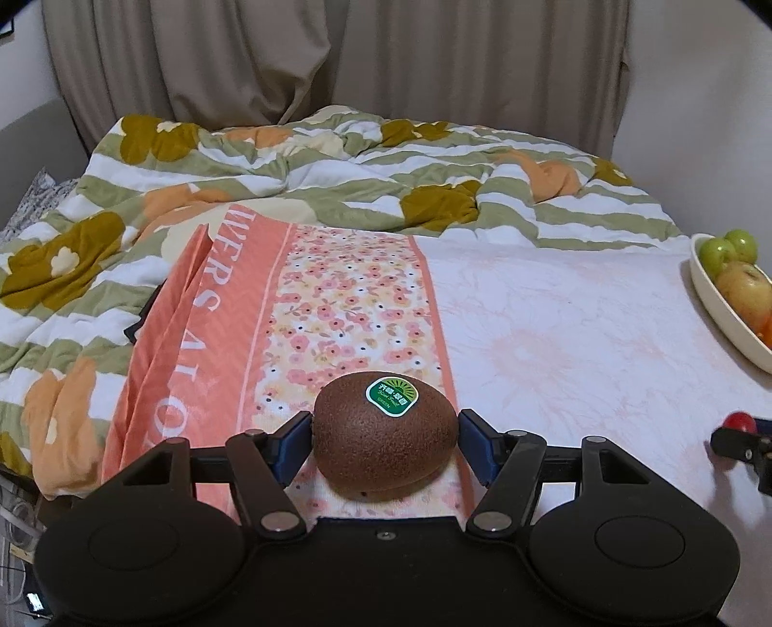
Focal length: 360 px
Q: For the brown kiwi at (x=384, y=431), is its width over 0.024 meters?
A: yes
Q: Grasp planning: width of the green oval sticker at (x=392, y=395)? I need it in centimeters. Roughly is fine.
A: 2 centimeters
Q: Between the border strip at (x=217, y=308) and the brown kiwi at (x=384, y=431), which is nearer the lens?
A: the brown kiwi
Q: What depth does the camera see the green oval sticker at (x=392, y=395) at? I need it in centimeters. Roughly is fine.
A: 14 centimeters
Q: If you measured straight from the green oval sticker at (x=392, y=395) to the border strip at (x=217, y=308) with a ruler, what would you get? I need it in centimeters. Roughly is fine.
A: 16 centimeters
